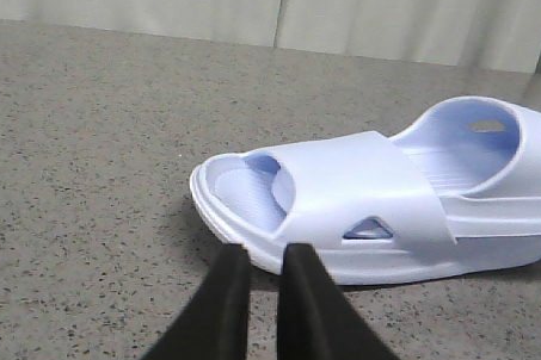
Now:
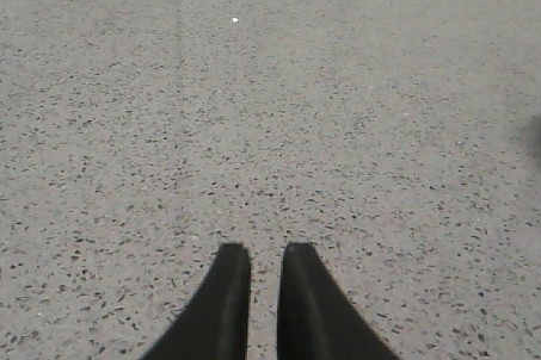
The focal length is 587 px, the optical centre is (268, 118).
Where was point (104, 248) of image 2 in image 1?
out of view
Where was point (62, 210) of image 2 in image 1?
out of view
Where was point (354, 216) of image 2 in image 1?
out of view
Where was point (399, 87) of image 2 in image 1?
[55, 179]
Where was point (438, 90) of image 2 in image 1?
[98, 176]
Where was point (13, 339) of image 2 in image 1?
out of view
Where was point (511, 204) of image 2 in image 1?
[145, 311]
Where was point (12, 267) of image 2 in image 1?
out of view
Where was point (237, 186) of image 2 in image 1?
out of view
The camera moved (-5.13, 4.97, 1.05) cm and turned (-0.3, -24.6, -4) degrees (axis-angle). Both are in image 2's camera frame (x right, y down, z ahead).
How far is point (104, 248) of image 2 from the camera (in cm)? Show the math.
Same point in image 1: out of view, so can't triangulate
Depth ≈ 21.5 cm
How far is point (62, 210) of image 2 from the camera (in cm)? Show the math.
Same point in image 1: out of view, so can't triangulate
Depth ≈ 23.2 cm
